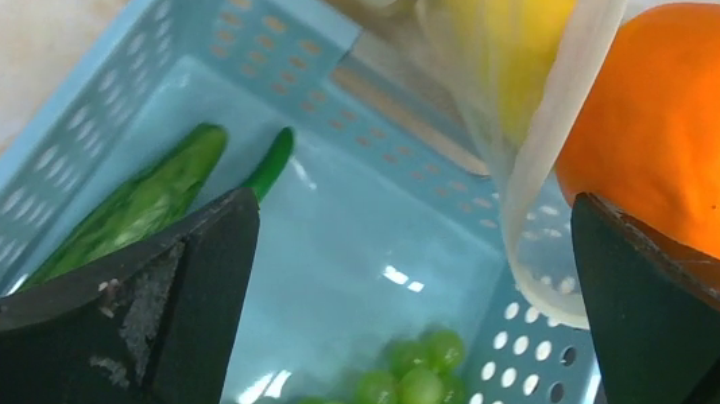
Someone meant to say 'the left one' of the green grapes seen at 382,403 and the cucumber seen at 147,201, as the camera sees them, but said 'the right one' by mistake. Which did they intend, the cucumber seen at 147,201 or the green grapes seen at 382,403? -> The cucumber
With fake shallow focus locked on the nearest part of the scene, which of the orange seen at 699,128 or the green grapes seen at 382,403 would look softer? -> The green grapes
With scissors working up from the picture's bottom, which of the cucumber seen at 147,201 or the green grapes seen at 382,403 do they reach first? -> The green grapes
Which side of the cucumber seen at 147,201 needs a block so the green grapes seen at 382,403 can't slide sideways into it, right or left, from the camera's view? -> Right
Of the left or right border of the picture, which does the orange seen at 699,128 sit away from? -> Left
